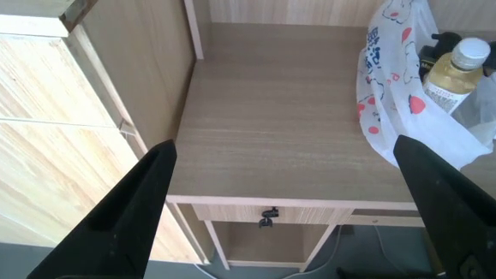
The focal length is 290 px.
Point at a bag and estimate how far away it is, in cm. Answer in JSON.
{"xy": [397, 109], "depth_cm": 44.0}
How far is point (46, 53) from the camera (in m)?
0.275
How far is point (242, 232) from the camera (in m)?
1.024
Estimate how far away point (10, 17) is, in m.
0.245
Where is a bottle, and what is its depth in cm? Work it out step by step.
Pixel: (451, 81)
Edge pixels: (443, 55), (475, 86)
Apparent span = sqrt((475 - 443)^2 + (86 - 55)^2) = 45 px
True span: about 6.4 cm
Distance = focal length * true span / apparent span = 290 * 6.4 / 45 = 41.2 cm
